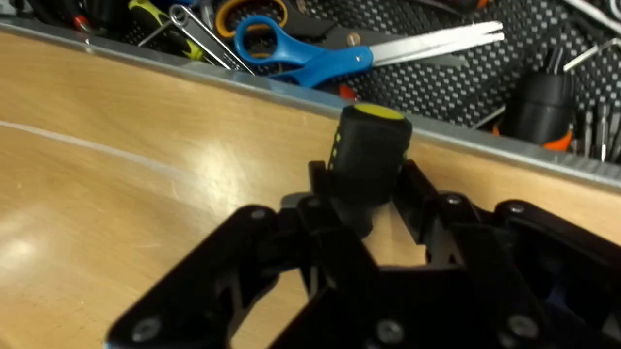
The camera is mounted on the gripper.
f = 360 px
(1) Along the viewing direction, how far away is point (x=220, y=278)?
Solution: I'd estimate 9.0cm.
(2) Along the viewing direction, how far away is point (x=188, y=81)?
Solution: I'd estimate 19.2cm.
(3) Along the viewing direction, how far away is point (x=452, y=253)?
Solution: I'd estimate 9.8cm.
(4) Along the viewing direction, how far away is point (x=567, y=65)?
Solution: I'd estimate 23.7cm.
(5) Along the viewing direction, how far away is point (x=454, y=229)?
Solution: I'd estimate 10.2cm.
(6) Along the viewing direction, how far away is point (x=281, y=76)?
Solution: I'd estimate 27.5cm.
